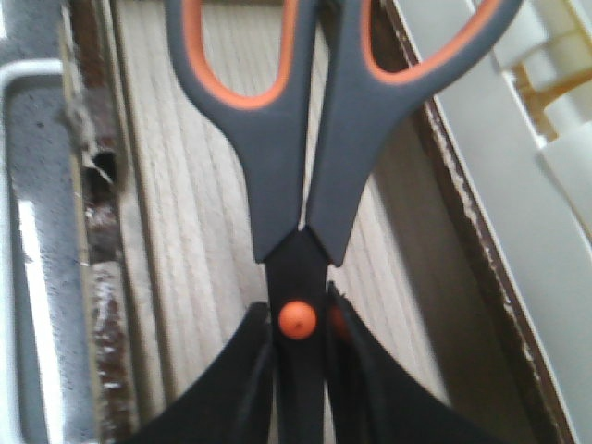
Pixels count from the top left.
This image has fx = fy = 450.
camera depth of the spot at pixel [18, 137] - 20 centimeters
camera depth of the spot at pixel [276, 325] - 12 centimeters
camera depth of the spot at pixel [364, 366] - 8 centimeters
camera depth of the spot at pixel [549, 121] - 15 centimeters
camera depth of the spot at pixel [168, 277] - 22 centimeters
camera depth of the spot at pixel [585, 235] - 15 centimeters
